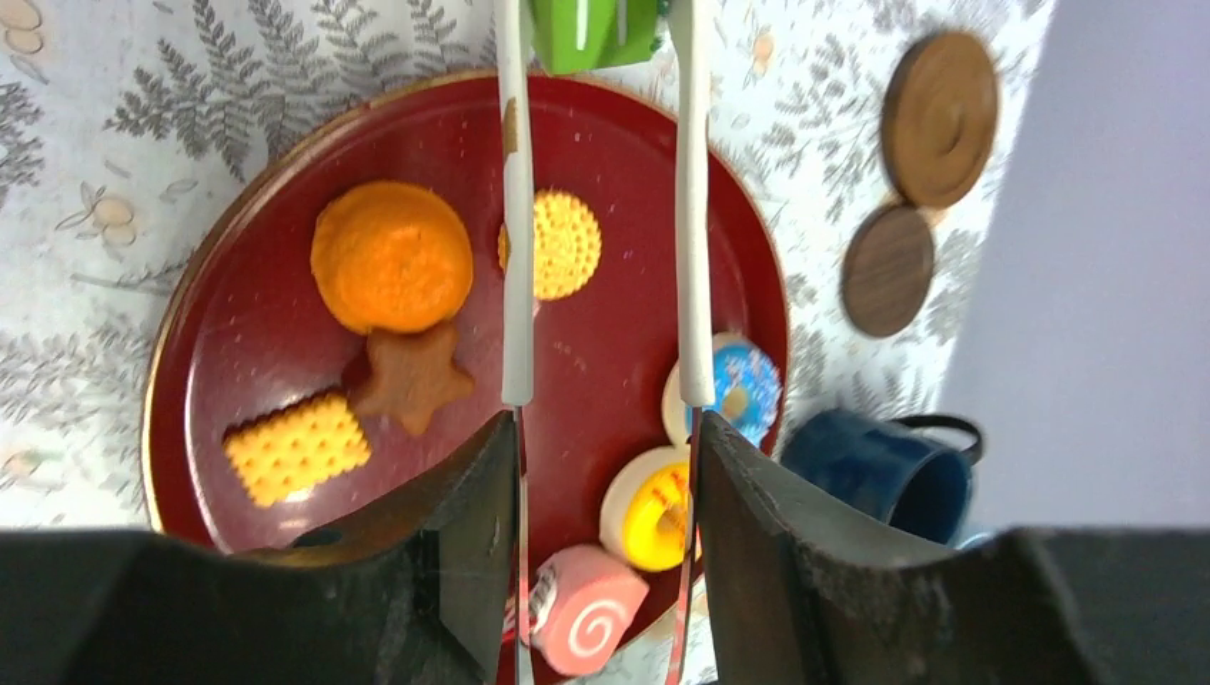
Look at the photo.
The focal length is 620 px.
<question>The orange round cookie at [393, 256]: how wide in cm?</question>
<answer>5.9 cm.</answer>
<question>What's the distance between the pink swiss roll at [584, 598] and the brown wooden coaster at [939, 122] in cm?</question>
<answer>36.2 cm.</answer>
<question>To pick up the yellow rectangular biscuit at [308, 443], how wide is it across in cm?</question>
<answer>3.3 cm.</answer>
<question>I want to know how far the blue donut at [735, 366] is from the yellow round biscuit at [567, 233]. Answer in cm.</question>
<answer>11.4 cm.</answer>
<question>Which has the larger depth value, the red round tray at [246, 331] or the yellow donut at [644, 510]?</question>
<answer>The yellow donut.</answer>
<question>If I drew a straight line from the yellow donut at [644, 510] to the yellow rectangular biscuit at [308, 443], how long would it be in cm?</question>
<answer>16.2 cm.</answer>
